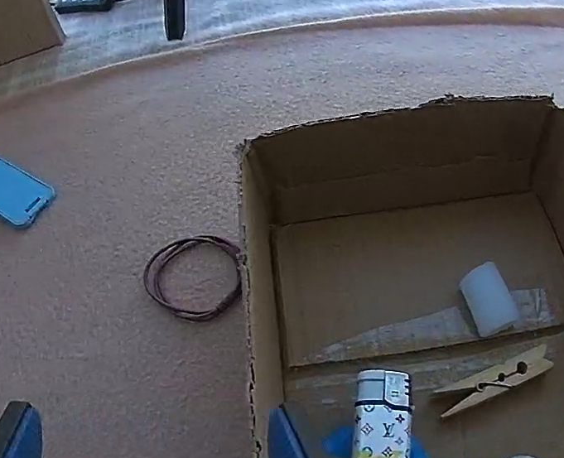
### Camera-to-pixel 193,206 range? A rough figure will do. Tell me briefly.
About 0.29 m.

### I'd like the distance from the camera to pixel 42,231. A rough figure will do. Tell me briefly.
I'd say 0.29 m.

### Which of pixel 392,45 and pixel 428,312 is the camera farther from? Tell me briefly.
It's pixel 392,45.

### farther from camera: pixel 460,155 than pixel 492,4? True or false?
False

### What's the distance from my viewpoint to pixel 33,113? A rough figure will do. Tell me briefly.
That's 0.36 m.

